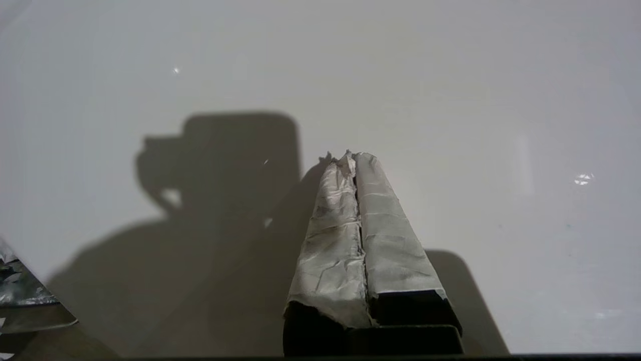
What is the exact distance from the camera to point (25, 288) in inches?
18.09

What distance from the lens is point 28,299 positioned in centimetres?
44.6
